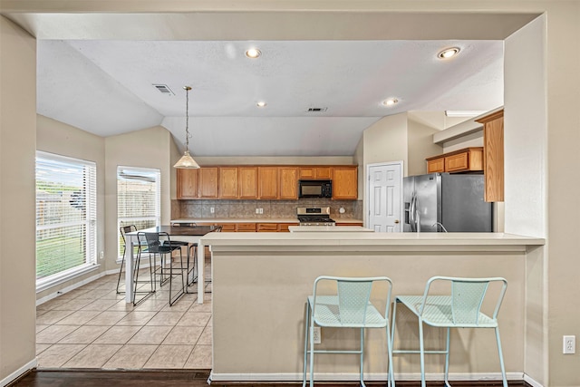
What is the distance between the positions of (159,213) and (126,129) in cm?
165

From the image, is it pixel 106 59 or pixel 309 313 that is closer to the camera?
pixel 309 313

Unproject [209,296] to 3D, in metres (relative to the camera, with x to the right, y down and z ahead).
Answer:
(-1.05, 1.36, 3.63)

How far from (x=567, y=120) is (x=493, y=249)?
0.96 meters

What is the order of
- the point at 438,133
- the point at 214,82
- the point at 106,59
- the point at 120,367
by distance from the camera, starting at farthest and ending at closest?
the point at 438,133 → the point at 214,82 → the point at 106,59 → the point at 120,367

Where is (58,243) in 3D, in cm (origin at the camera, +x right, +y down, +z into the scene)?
(-316, 68, 377)

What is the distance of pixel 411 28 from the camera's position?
190 centimetres

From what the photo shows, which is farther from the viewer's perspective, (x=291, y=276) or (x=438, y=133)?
(x=438, y=133)

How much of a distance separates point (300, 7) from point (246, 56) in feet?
3.87

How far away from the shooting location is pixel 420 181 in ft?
12.4

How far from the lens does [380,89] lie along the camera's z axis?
367 centimetres

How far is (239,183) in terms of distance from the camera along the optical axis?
589 centimetres

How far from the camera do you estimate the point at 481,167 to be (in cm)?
344

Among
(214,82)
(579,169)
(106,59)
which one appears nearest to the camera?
(579,169)

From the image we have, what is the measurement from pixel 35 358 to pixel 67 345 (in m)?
0.35

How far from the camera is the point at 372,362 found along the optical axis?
6.47ft

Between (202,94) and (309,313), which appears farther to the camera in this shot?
(202,94)

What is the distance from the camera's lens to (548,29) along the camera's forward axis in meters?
1.79

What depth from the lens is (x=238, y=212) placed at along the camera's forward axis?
6.18 metres

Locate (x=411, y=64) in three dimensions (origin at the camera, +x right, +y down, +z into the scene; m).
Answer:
(1.32, -1.40, 3.00)

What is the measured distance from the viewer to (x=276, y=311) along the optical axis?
6.48 feet

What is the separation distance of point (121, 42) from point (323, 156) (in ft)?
14.1

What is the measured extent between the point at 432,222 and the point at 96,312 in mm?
4146
